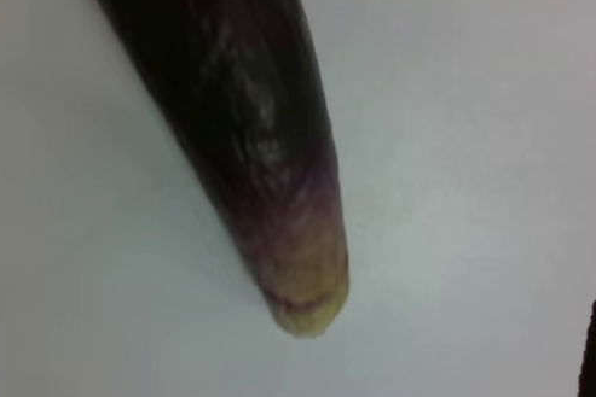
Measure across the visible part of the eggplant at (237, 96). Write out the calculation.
Physical span ≈ 3.7 cm
Edges: (169, 124), (317, 65)
Apparent span = sqrt((317 - 169)^2 + (124 - 65)^2) = 159 px
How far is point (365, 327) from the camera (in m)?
0.24
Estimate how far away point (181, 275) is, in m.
0.22
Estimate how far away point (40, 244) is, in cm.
20.5
